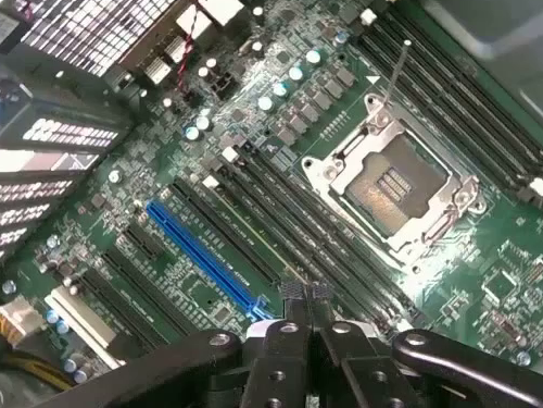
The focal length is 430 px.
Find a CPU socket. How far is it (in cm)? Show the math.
Pixel: (390, 178)
Edge pixels: (347, 136), (444, 233)
Span in the image = √((444 − 347)² + (233 − 136)²) = 137 px
True span ≈ 8.7 cm
Distance from the camera = focal length × true span / span in the image = 430 × 8.7 / 137 = 27.3 cm
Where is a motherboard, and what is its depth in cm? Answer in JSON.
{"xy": [289, 163], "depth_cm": 27.3}
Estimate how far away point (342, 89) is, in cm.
27.4
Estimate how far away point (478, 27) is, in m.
0.256
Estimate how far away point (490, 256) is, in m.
0.271
